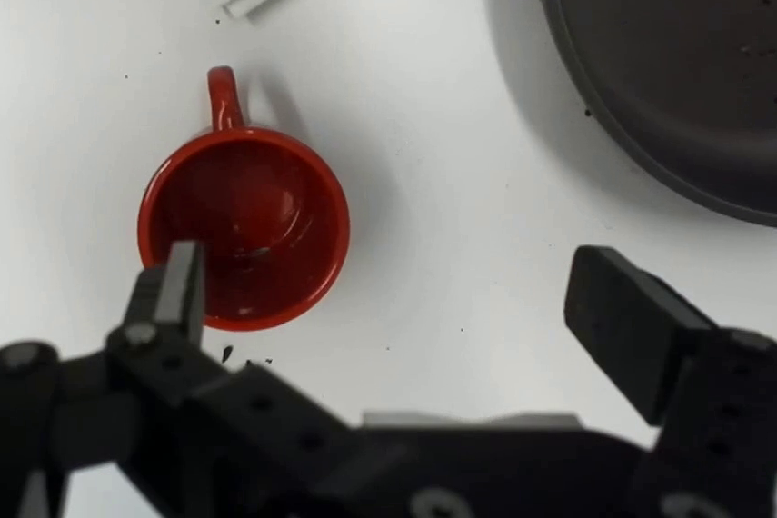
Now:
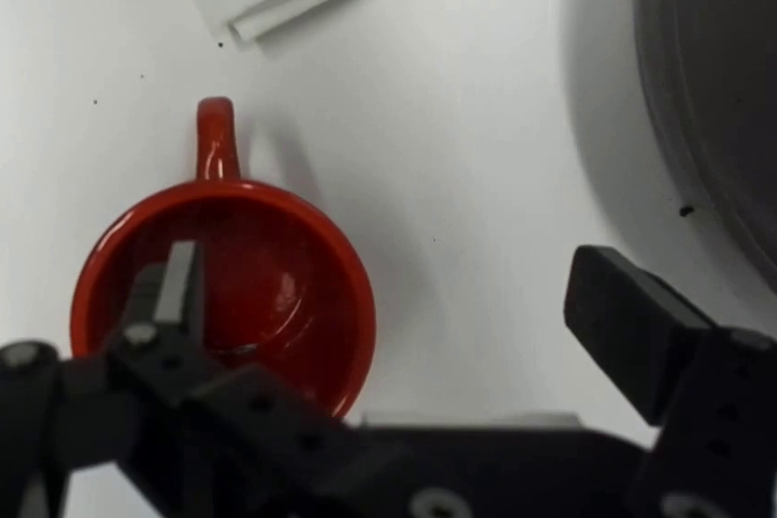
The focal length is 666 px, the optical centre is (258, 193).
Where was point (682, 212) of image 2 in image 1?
[587, 113]
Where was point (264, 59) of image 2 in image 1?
[253, 29]
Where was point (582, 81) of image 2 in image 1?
[502, 20]
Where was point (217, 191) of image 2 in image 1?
[228, 137]
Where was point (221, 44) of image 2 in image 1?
[218, 21]
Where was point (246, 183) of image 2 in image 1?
[249, 129]
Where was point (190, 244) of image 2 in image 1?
on the gripper
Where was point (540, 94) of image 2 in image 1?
[470, 35]
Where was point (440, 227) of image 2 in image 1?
[401, 146]
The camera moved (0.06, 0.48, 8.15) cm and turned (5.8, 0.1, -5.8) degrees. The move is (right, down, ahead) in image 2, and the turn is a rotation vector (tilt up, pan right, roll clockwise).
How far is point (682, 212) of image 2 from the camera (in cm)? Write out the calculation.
Match in image 1: (587, 113)
Lens distortion: small
Corrected for the turn = (587, 113) rotated by (-5.8, -0.1, 5.8) degrees = (587, 214)
Disparity in x = 587 − 682 = -95 px
Pixels from centre = 587 − 258 = 329 px
Depth = (focal length × move right − pixels from centre × move ahead) / disparity = (666 × 0.06 − 329 × 8.15) / (-95) = (39.96 − 2681.35) / (-95) = -2641.39 / (-95) = 27.8 cm
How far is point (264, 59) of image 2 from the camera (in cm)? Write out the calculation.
Match in image 1: (253, 29)
Lens distortion: small
Corrected for the turn = (253, 29) rotated by (-5.8, -0.1, 5.8) degrees = (265, 99)
Disparity in y = 99 − 59 = 40 px
Pixels from centre = 99 − 193 = -94 px
Depth = (focal length × move down − pixels from centre × move ahead) / disparity = (666 × 0.48 − (-94) × 8.15) / 40 = (319.68 − (-766.1)) / 40 = 1085.78 / 40 = 27.1 cm
